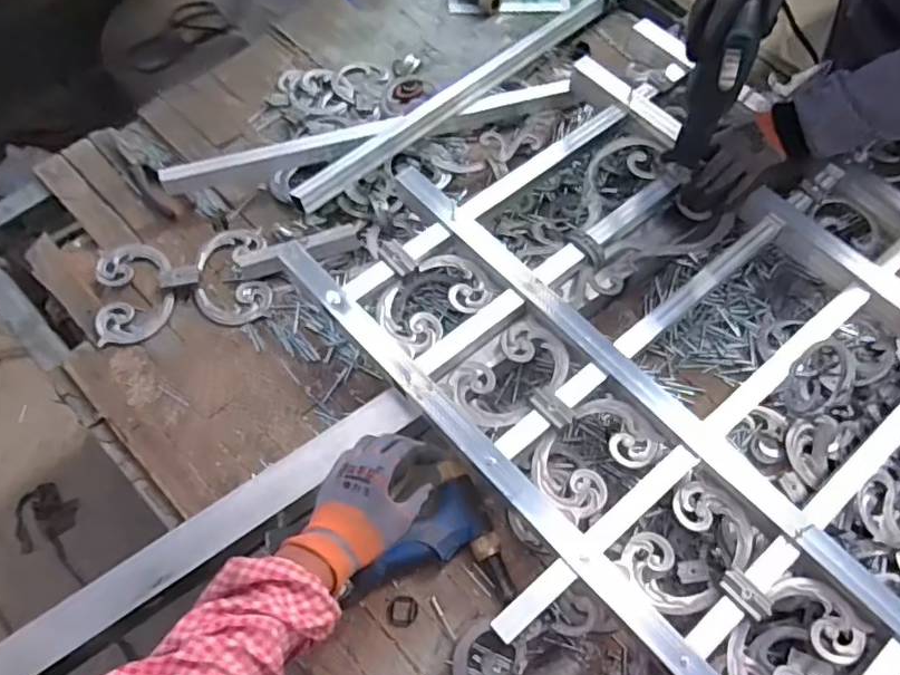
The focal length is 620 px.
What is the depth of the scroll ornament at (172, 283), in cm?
84.3
